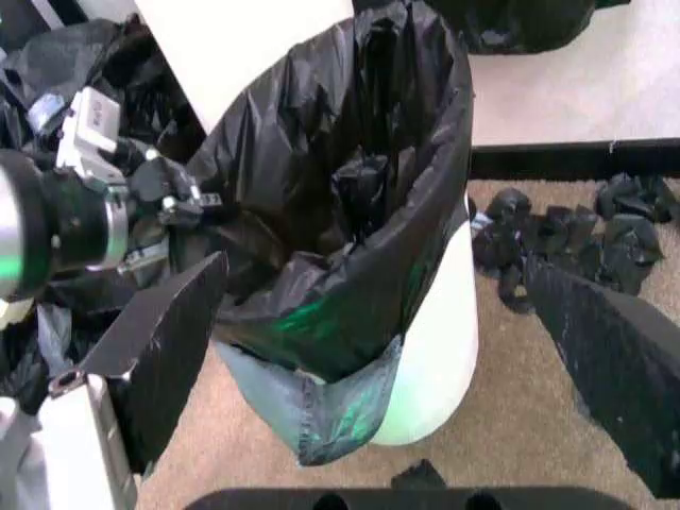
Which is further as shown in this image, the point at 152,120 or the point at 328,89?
the point at 152,120

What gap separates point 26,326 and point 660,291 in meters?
0.962

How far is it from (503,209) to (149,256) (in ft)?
1.651

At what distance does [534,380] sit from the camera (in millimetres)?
415

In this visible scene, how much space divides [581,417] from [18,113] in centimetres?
102.3

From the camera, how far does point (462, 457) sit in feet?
1.318

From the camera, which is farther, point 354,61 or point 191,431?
point 191,431

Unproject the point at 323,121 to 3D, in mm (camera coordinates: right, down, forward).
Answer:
(-12, -102, 347)

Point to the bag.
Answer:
(340,190)

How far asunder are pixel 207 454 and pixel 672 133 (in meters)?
0.727

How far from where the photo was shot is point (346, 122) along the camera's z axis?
13.63 inches

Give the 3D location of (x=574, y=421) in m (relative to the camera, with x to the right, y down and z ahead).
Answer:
(0.268, 0.138, 0.380)

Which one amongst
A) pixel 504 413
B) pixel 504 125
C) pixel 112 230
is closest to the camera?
pixel 112 230

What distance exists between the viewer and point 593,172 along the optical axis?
50.6 centimetres

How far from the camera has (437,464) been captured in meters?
0.407

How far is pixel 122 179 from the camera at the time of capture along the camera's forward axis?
25.1 centimetres

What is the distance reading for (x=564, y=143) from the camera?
0.503 meters

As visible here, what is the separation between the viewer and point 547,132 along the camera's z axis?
0.503 meters
